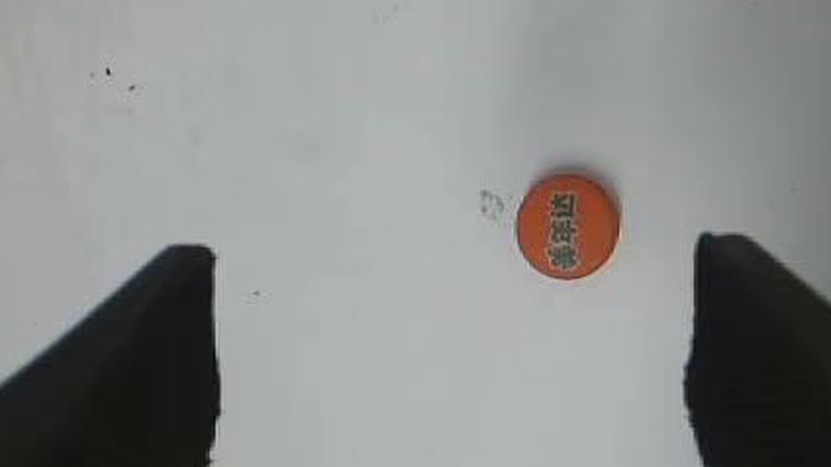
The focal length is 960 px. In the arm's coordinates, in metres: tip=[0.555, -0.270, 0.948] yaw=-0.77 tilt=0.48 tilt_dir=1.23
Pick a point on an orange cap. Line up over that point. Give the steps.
Orange cap: pixel (567, 218)
Where the gripper would land: (561, 206)
Gap right in the picture ~ 0.002 m
Gap up in the picture ~ -0.004 m
Picture right, in the arm's axes = (cos(yaw), sin(yaw)) = (cos(-0.77), sin(-0.77)) = (0.718, -0.696)
Picture up, in the arm's axes = (-sin(yaw), cos(yaw)) = (0.696, 0.718)
Move = gap right * picture right + gap up * picture up = 0.002 * (0.718, -0.696) + (-0.004) * (0.696, 0.718) = (-0.001, -0.004) m
New position = tip + move = (0.555, -0.270) + (-0.001, -0.004) = (0.554, -0.274) m
Distance to move = sqrt((-0.001)**2 + (-0.004)**2) = 0.004 m
Lined up before moving (within 0.02 m)? 0.004 < 0.02, so yes
